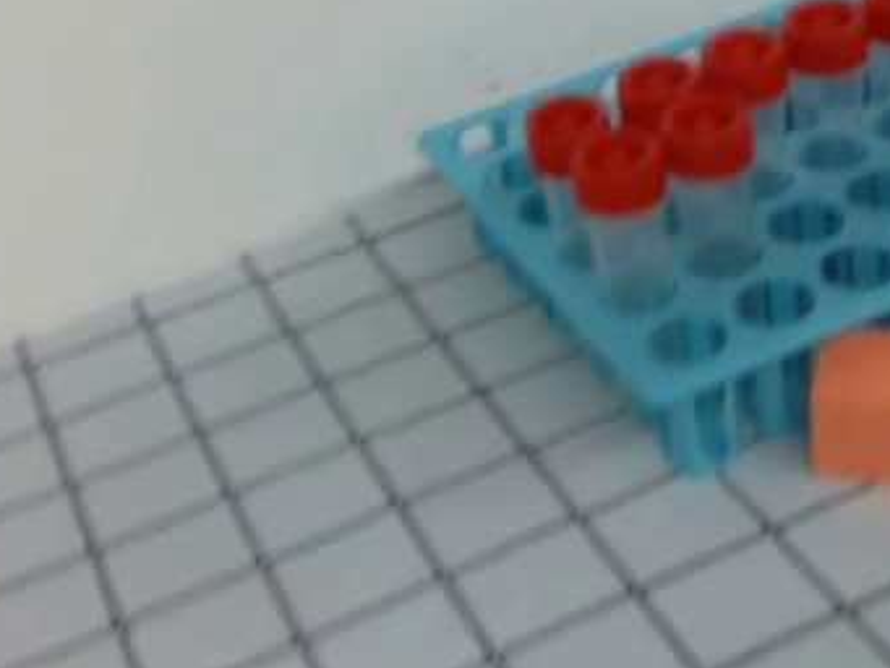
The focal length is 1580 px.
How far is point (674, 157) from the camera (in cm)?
49.6
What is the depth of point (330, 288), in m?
0.646
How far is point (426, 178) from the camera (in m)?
0.706
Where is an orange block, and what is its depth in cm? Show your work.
Pixel: (875, 374)
Edges: (869, 477), (876, 331)
Span in pixels = sqrt((876 - 869)^2 + (477 - 331)^2) = 146 px
Real span: about 4.6 cm
Depth = focal length * real span / span in pixels = 1580 * 4.6 / 146 = 49.8 cm
